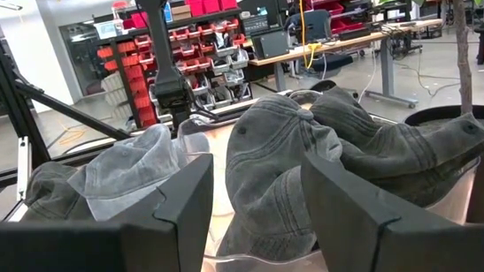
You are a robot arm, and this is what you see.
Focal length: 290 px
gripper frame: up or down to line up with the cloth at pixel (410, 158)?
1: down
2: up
1: down
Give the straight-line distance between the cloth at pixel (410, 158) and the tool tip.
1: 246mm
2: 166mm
2: 166mm
